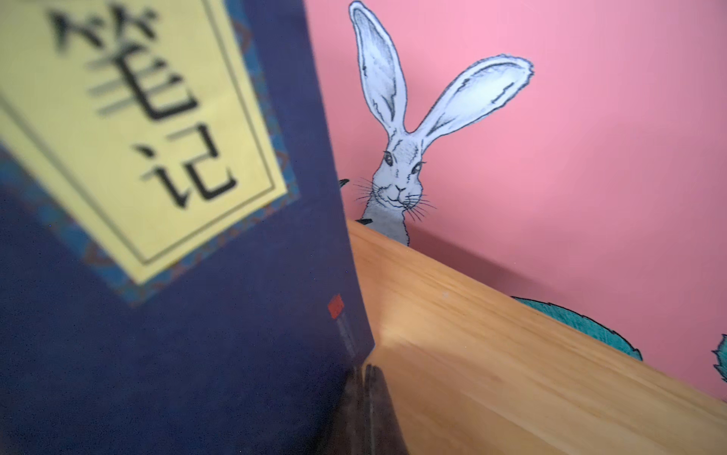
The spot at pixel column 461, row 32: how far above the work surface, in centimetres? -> 8
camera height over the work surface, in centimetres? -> 11
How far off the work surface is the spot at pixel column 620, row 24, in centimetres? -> 10
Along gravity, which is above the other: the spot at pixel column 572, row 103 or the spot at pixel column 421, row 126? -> spot at pixel column 572, row 103
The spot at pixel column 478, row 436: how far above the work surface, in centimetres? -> 0
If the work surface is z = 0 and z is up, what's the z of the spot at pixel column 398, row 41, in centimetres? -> 6
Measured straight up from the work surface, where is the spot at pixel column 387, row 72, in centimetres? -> 4
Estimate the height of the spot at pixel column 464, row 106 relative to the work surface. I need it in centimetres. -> 3
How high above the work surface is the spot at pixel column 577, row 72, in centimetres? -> 7
